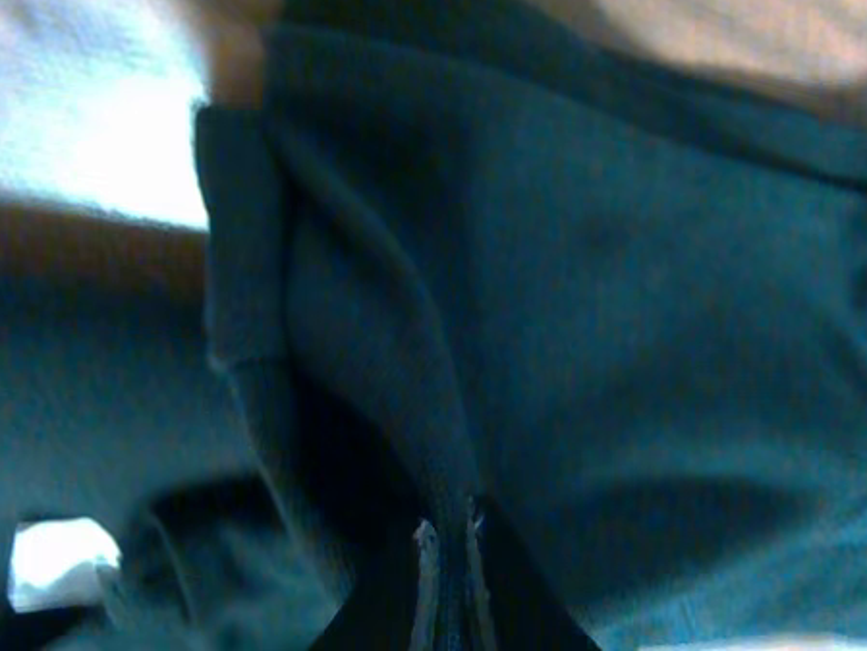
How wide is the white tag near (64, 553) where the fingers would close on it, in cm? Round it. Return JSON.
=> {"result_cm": 3}
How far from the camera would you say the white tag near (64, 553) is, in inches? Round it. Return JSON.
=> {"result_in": 6}
